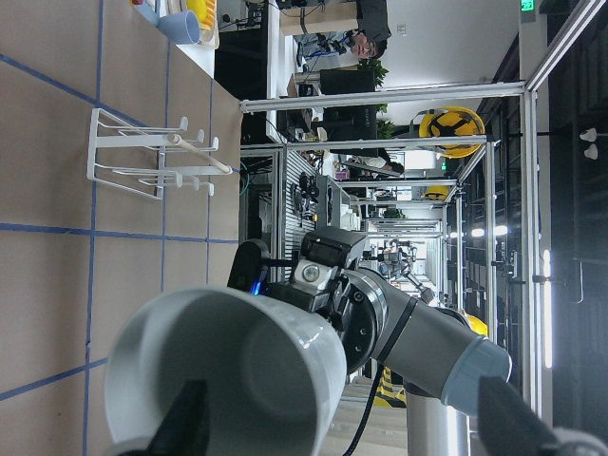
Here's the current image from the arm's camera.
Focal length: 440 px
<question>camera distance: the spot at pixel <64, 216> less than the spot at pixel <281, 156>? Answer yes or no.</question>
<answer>Yes.</answer>
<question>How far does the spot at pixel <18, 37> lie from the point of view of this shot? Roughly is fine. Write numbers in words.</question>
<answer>Six hundred thirty-eight millimetres.</answer>
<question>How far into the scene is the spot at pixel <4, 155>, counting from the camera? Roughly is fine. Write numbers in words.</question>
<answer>Six hundred nineteen millimetres.</answer>
